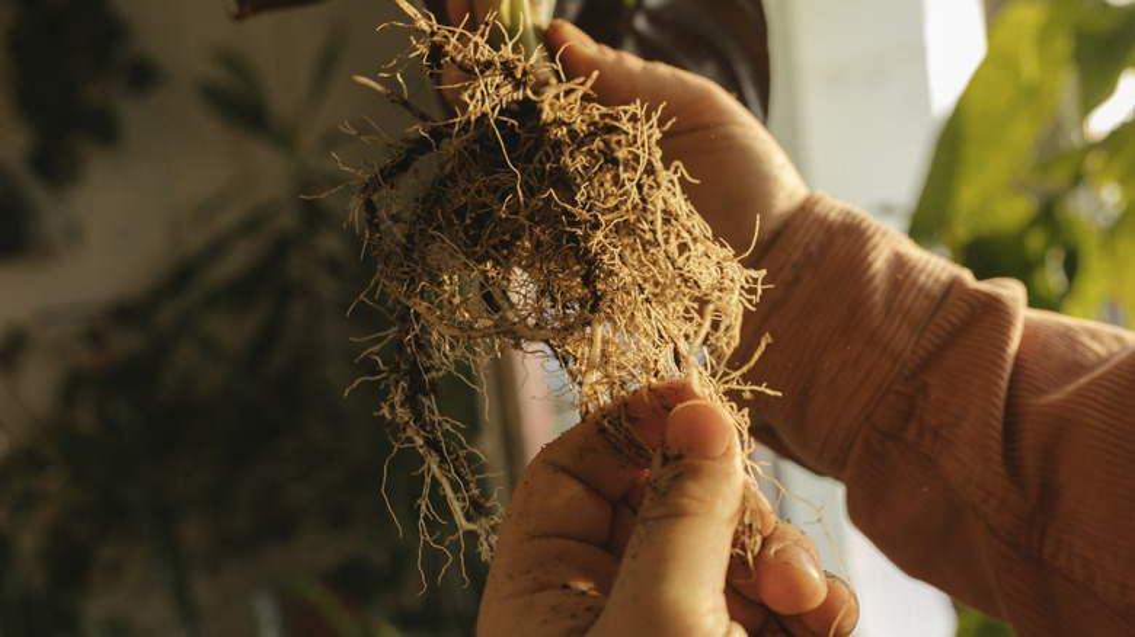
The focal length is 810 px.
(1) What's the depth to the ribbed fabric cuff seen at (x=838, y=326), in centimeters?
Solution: Looks like 25.0 centimeters.
